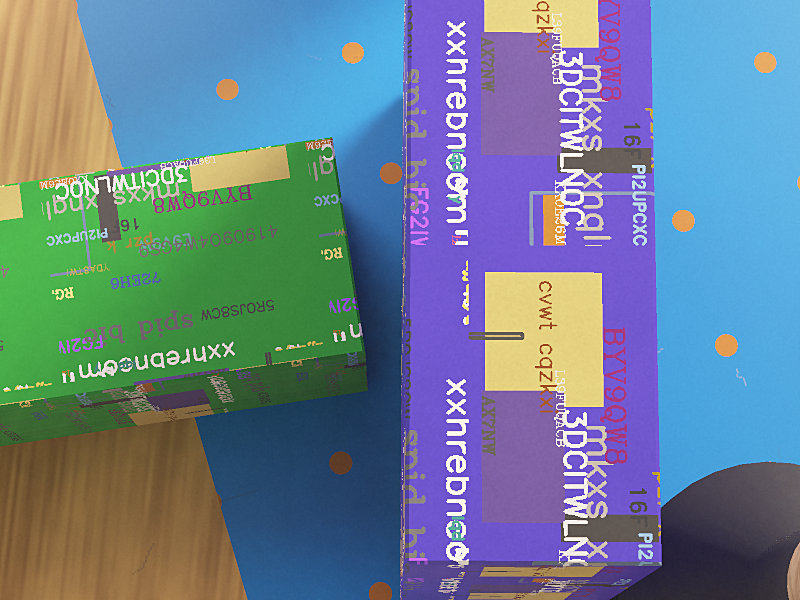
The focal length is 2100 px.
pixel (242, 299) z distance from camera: 65.3 cm
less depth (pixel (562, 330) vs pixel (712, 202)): pixel (562, 330)
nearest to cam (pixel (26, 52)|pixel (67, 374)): pixel (67, 374)
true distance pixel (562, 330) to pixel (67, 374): 26.0 cm
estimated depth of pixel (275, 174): 66.1 cm
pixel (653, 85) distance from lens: 74.4 cm
